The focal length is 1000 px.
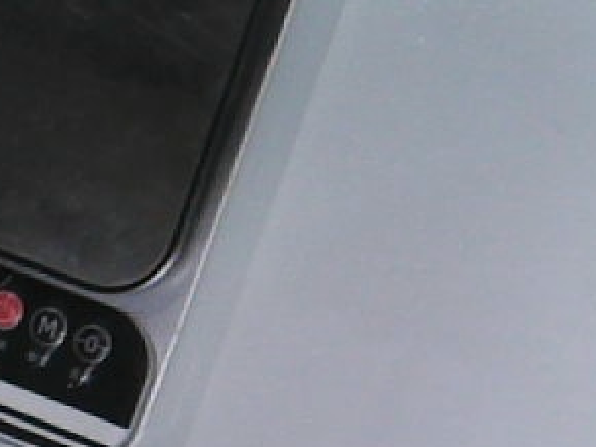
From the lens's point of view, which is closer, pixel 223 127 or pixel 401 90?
pixel 223 127

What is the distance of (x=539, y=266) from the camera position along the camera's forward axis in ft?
1.032

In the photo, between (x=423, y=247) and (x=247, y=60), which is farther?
(x=423, y=247)

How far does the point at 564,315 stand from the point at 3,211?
173 mm

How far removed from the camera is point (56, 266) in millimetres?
295

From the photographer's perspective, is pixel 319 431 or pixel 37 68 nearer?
pixel 37 68

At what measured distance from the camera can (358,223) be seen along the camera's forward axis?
1.055 ft

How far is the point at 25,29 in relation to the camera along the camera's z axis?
0.981 feet

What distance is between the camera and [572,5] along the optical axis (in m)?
0.317

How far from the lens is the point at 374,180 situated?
0.322 metres

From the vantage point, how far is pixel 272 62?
0.302 m

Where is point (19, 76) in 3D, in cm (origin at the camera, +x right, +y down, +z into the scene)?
(-8.1, -4.2, 29.9)

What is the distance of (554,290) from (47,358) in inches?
6.24

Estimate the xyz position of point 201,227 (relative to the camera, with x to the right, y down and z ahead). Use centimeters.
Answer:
(-2.8, 0.1, 29.5)

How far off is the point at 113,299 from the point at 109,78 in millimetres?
65

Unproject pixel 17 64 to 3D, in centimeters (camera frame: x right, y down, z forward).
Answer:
(-8.1, -4.6, 29.9)

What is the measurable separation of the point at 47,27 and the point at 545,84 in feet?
0.496

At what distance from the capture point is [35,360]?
0.309 meters

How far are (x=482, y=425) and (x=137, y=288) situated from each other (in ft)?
0.382

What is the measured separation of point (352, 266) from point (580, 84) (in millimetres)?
91

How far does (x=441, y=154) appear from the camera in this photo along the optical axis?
1.049ft
